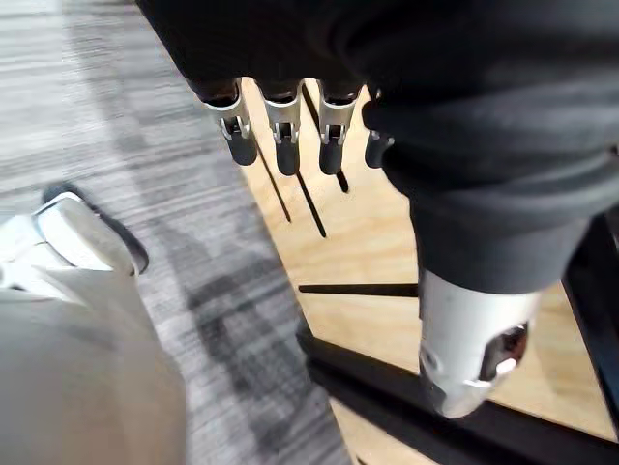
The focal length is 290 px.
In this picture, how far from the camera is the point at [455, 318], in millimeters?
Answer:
approx. 72 mm
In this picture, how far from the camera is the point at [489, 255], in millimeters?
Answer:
approx. 63 mm
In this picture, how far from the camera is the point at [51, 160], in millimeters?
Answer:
approx. 515 mm
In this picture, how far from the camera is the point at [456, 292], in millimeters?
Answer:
approx. 70 mm
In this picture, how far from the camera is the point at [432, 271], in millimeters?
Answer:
approx. 73 mm
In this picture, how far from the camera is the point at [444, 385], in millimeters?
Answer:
approx. 80 mm
